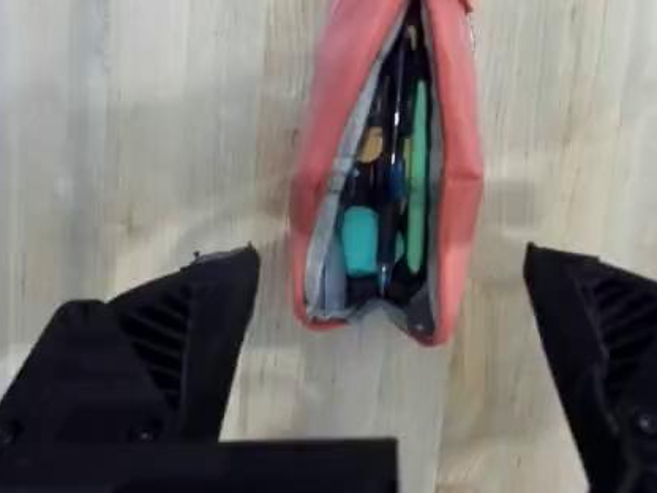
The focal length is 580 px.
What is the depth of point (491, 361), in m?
0.387
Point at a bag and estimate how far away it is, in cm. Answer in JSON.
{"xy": [387, 184], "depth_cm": 33.2}
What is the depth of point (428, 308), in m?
0.315
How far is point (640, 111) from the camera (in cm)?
37.2
